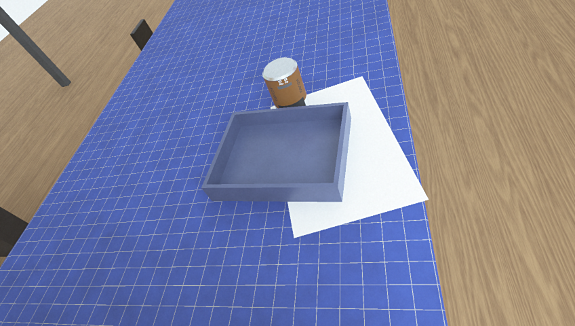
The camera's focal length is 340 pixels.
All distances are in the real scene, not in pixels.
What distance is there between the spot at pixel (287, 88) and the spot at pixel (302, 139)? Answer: 10.6 cm.
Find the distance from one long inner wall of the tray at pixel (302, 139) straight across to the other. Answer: 18.5 cm.
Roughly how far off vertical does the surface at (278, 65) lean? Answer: 90°.
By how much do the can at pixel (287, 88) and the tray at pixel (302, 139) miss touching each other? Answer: 1.0 cm.
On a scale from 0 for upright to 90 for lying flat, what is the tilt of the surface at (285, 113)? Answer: 2°.
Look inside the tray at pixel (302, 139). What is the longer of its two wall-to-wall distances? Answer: 23.8 cm.
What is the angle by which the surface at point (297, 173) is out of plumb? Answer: 90°.
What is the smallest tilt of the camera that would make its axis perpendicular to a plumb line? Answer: 47°.
